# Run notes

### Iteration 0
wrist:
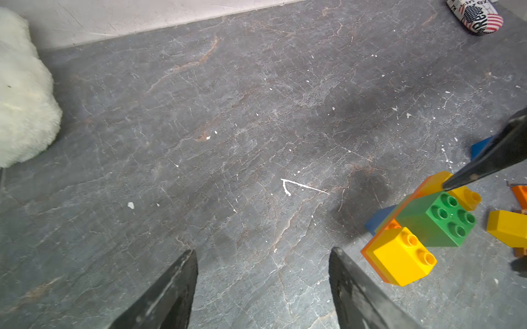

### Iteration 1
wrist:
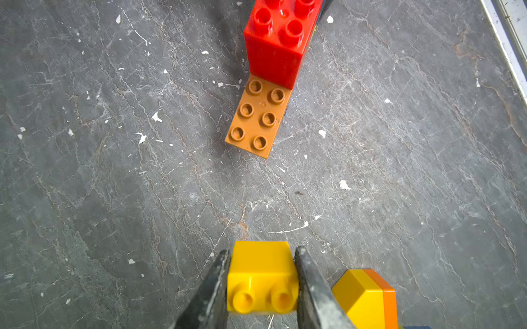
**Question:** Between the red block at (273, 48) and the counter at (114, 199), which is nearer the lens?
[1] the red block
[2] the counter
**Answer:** [1]

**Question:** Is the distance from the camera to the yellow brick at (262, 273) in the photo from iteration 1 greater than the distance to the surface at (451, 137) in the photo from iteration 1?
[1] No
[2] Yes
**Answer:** [1]

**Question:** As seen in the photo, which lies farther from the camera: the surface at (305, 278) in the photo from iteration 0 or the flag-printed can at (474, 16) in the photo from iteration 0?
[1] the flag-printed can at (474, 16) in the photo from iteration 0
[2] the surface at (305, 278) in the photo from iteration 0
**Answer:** [1]

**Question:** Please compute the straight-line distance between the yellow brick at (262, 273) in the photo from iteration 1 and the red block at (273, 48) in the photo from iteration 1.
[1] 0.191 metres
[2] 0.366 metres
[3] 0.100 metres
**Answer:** [3]

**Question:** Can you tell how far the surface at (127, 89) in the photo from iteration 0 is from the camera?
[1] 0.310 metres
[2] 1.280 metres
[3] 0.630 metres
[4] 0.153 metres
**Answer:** [1]

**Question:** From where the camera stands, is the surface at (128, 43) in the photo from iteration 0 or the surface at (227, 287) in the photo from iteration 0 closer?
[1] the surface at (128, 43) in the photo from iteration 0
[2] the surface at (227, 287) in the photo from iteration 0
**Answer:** [2]

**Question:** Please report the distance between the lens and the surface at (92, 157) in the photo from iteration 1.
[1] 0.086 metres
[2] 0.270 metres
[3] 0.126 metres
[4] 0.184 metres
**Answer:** [4]

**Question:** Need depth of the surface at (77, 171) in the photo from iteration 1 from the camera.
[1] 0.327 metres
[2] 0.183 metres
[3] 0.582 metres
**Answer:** [2]

